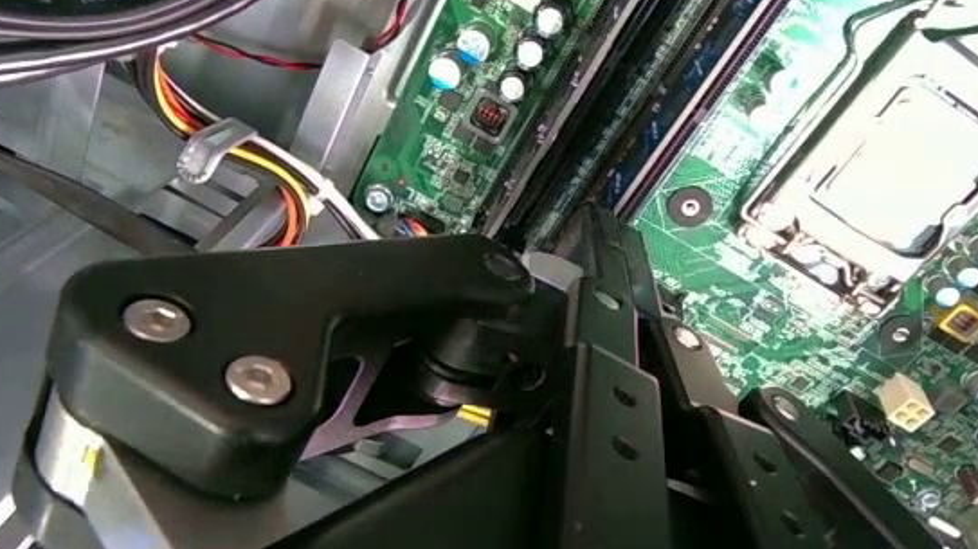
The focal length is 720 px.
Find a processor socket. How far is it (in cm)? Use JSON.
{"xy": [919, 132], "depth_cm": 17.2}
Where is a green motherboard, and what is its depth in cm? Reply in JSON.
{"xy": [955, 24], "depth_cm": 16.1}
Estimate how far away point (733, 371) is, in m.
0.221
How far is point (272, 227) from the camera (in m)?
0.176
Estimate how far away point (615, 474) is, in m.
0.078
